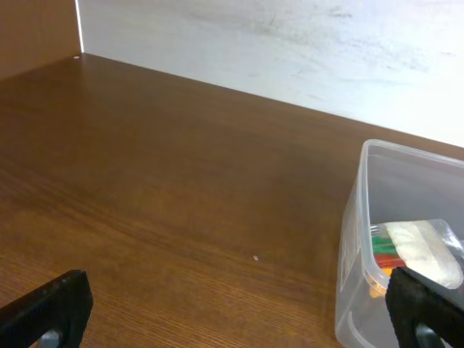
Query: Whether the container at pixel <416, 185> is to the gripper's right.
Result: yes
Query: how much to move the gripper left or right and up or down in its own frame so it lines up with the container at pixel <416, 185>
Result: 180 millimetres to the right, 80 millimetres down
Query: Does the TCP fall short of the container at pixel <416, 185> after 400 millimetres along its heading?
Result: no
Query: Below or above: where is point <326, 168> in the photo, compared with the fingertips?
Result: above
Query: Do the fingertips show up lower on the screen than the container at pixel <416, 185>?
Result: yes
